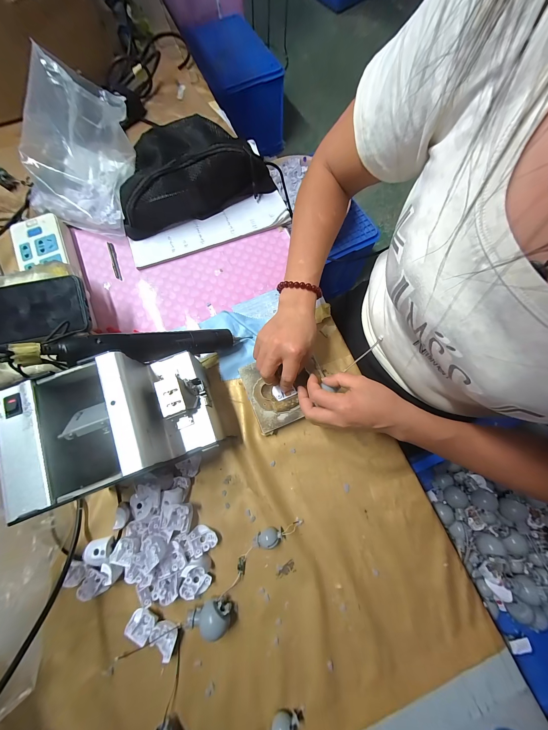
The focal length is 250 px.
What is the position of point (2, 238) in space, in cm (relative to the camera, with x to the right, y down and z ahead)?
(-53.1, -24.8, 48.9)

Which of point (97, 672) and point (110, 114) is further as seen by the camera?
point (110, 114)

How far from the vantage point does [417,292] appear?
0.702ft

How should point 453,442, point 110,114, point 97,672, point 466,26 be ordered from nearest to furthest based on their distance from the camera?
point 466,26 < point 453,442 < point 97,672 < point 110,114

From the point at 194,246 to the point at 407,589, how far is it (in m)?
0.629

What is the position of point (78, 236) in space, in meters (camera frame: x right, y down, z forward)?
(-0.379, -0.249, 0.486)

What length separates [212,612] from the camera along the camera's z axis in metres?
0.307

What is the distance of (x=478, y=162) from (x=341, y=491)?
0.377 m

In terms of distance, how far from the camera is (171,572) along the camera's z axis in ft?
1.048

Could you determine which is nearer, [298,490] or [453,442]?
[453,442]

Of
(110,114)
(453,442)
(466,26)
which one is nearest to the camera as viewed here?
(466,26)

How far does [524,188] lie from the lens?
0.155 m

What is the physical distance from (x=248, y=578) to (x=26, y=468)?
292 mm

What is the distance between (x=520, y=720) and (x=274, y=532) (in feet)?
1.221

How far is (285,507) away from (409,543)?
0.181 metres

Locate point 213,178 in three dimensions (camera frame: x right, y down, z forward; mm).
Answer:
(-104, -322, 431)

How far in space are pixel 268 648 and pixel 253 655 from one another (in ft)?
0.069

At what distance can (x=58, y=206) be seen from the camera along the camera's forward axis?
1.549 feet

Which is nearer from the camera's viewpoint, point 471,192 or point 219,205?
point 471,192

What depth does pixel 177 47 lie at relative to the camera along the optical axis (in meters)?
0.672

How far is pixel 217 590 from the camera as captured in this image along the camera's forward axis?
1.084ft

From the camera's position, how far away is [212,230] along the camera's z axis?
0.469m

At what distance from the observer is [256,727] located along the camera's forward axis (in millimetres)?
299
